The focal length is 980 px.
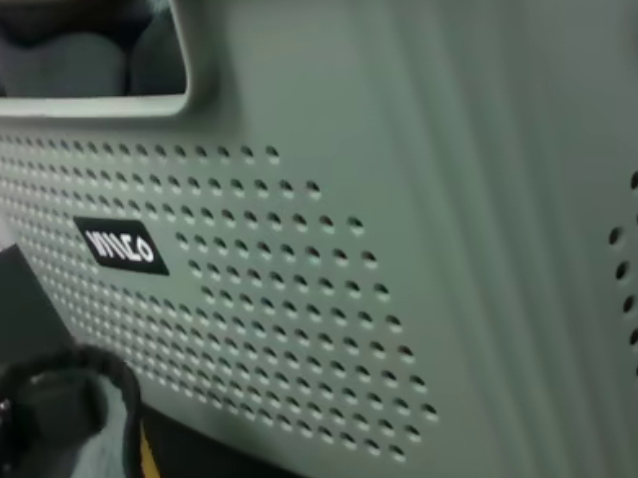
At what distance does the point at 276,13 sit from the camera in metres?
0.247

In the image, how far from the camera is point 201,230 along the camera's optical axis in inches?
13.18

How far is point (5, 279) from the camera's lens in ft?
2.243

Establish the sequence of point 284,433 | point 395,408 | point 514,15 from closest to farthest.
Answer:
1. point 514,15
2. point 395,408
3. point 284,433

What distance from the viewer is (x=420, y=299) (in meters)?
0.276

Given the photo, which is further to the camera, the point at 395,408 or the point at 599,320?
the point at 395,408

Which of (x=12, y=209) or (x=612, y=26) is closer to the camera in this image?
(x=612, y=26)

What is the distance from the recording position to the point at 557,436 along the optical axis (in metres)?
0.284

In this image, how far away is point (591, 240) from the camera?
257 mm

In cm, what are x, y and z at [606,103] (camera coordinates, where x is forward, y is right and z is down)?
(24.7, 7.2, -3.4)

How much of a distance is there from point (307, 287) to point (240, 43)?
84 millimetres

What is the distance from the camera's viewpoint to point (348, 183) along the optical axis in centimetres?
26.7

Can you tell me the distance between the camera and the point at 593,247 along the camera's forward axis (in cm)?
25.8

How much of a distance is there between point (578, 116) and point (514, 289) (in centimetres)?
4.8

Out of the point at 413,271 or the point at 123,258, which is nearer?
the point at 413,271

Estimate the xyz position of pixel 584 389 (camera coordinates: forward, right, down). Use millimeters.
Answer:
(276, 75, 43)

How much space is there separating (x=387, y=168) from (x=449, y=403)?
0.083m

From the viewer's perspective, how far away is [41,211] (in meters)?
0.435

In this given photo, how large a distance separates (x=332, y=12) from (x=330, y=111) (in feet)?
0.096

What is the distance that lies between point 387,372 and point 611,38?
0.404 ft

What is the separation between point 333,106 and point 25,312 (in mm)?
421

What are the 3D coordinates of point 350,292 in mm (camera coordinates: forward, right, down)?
(296, 9, 16)

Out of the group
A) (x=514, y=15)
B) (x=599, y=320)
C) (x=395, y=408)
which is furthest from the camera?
(x=395, y=408)
